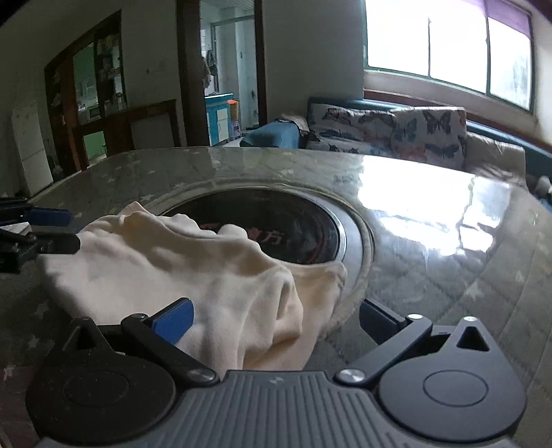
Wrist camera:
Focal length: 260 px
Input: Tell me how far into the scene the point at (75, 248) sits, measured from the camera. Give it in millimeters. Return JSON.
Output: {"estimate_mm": 183}
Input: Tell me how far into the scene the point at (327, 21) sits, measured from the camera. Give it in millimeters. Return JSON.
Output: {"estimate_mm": 1430}
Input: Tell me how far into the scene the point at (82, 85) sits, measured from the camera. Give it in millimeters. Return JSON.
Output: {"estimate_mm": 3039}
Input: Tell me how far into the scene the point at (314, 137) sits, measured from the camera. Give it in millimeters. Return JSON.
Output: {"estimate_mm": 1633}
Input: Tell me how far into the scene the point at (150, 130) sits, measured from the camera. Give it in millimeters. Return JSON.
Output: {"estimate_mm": 2372}
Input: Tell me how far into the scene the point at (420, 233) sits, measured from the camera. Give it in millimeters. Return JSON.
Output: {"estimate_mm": 267}
